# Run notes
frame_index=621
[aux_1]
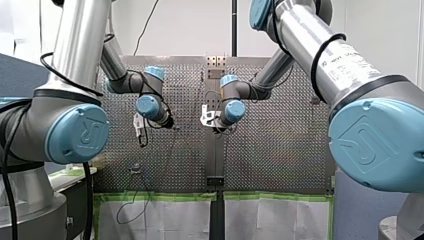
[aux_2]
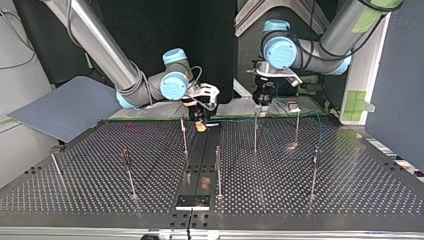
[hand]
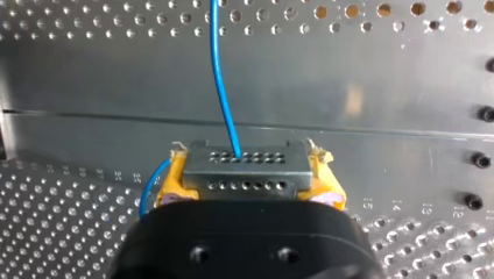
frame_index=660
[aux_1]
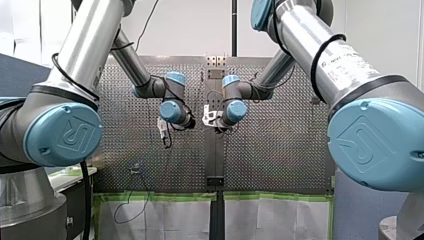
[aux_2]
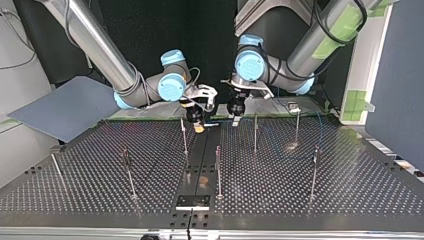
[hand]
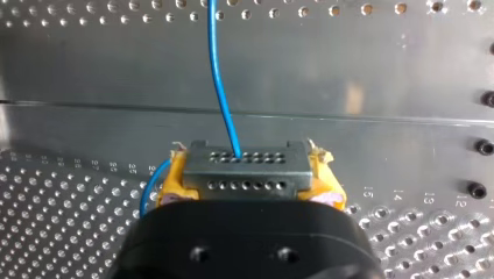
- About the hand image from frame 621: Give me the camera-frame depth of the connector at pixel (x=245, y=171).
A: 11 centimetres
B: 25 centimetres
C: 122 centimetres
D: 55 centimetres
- A
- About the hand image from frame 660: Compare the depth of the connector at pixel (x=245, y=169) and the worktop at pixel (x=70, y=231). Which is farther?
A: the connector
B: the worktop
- B
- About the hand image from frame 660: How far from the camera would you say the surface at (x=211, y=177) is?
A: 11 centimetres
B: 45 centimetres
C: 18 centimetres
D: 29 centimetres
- A
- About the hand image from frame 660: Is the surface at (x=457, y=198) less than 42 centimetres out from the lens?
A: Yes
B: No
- A
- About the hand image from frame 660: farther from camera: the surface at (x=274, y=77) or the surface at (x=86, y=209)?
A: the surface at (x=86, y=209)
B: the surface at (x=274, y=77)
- A
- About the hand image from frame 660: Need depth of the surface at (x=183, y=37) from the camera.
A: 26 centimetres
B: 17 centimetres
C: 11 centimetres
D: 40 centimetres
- A
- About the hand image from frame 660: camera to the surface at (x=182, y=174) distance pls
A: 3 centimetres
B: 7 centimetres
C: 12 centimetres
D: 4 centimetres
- C
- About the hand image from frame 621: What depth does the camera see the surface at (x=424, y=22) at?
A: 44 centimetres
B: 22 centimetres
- B
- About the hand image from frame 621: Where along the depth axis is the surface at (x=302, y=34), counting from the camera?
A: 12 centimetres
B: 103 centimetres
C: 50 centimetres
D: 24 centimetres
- D
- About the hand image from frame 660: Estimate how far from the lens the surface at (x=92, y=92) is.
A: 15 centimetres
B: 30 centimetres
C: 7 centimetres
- B
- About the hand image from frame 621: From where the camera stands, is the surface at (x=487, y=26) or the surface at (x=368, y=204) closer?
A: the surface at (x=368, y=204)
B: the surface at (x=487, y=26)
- B
